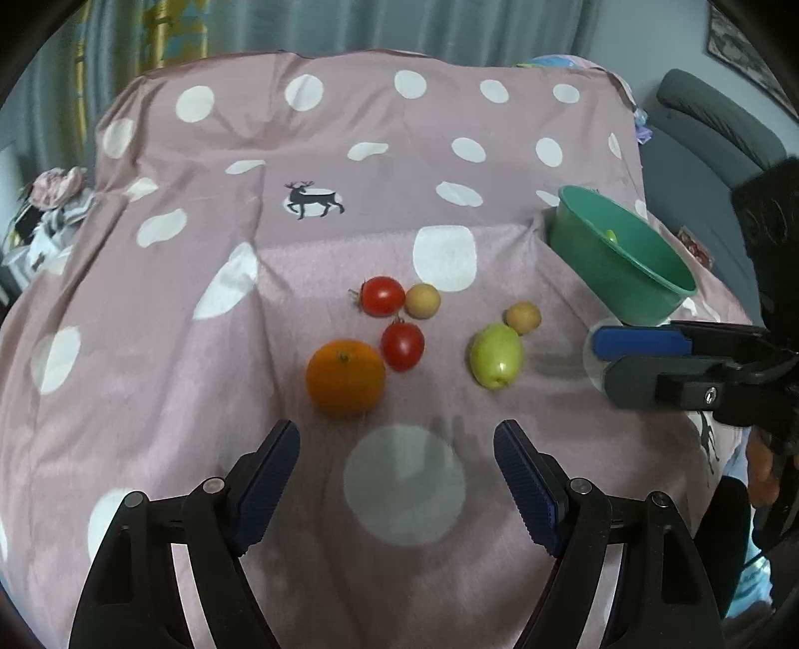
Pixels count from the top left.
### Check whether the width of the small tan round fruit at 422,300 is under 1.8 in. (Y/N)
Y.

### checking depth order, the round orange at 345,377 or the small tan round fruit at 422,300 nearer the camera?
Looks like the round orange.

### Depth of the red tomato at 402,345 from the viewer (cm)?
The camera is 18.7 cm from the red tomato at 402,345.

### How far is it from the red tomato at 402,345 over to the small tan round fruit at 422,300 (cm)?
Approximately 4.7 cm.

